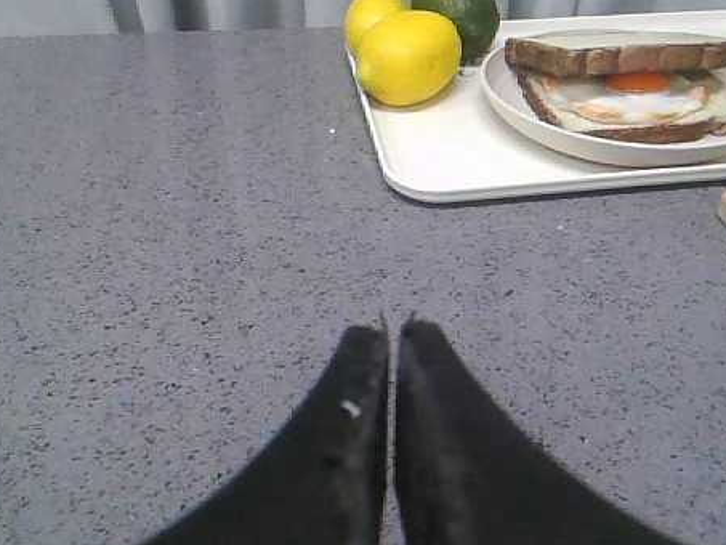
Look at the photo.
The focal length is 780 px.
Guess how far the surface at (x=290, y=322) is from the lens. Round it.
The surface at (x=290, y=322) sits about 15 inches away.
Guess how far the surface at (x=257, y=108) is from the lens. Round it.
The surface at (x=257, y=108) sits about 22 inches away.
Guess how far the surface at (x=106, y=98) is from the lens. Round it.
The surface at (x=106, y=98) sits about 23 inches away.
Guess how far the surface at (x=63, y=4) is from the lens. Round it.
The surface at (x=63, y=4) sits about 26 inches away.
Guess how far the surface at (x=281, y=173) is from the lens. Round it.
The surface at (x=281, y=173) sits about 19 inches away.
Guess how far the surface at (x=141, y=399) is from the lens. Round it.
The surface at (x=141, y=399) sits about 13 inches away.
